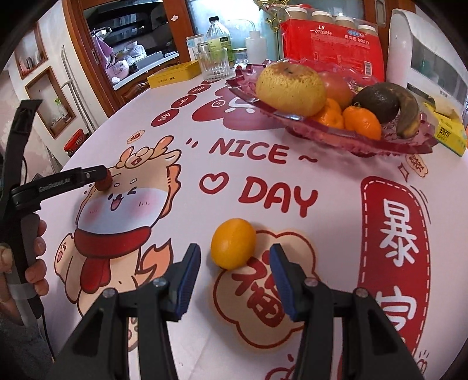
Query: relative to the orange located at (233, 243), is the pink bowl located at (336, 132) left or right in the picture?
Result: right
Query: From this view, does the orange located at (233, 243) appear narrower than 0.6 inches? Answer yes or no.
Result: no
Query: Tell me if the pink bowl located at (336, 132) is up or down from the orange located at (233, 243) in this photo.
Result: up
